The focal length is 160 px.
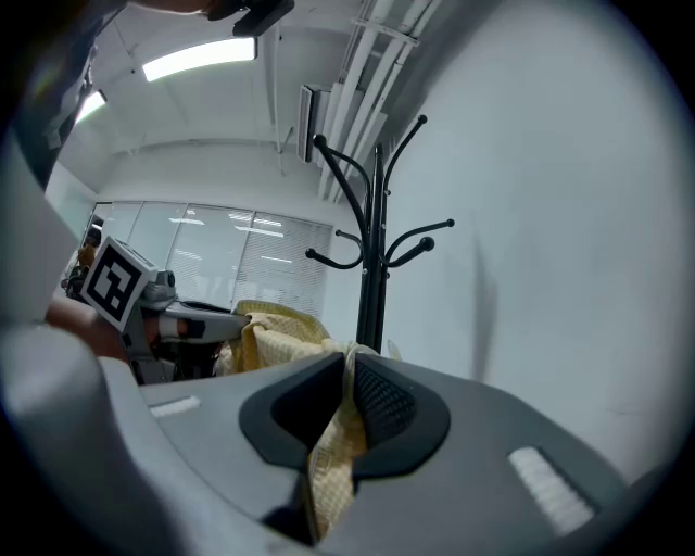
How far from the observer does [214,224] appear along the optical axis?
1774mm

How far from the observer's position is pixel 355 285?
171.3 centimetres

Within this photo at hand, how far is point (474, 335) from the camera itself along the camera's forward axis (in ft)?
1.389

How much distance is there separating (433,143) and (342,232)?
794 mm

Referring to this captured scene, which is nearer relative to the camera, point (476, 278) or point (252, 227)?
point (476, 278)

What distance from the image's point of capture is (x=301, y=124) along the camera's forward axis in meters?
1.290

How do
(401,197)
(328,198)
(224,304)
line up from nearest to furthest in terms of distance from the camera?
(401,197)
(224,304)
(328,198)

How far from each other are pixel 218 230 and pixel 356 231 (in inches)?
72.54

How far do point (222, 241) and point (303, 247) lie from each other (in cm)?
109.0

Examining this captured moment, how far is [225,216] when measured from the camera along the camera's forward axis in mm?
1828

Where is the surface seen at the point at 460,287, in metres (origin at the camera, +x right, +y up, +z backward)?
(0.373, -0.047, -0.509)

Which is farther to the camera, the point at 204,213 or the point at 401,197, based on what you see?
the point at 204,213

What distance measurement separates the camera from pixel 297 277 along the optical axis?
1.944 meters

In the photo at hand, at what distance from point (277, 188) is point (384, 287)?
95.50 inches

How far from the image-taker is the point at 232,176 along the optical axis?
190.4 cm

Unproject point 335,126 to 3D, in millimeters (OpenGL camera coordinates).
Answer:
(-161, 1320, -1177)

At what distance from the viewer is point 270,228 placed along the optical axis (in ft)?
6.455

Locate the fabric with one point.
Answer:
[332,434]
